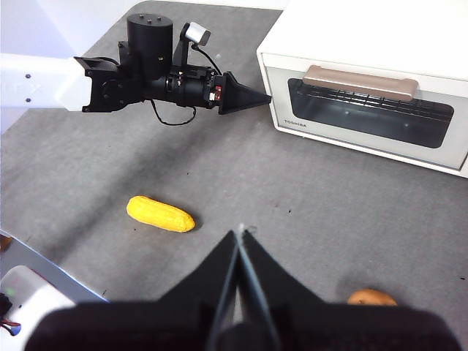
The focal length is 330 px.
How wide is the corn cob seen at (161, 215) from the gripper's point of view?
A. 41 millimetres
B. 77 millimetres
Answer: A. 41 millimetres
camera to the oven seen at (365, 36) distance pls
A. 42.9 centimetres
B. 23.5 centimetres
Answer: A. 42.9 centimetres
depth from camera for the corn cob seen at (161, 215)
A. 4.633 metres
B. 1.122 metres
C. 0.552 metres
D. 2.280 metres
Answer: C. 0.552 metres
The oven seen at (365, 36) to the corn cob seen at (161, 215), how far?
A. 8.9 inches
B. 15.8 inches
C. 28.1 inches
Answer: B. 15.8 inches
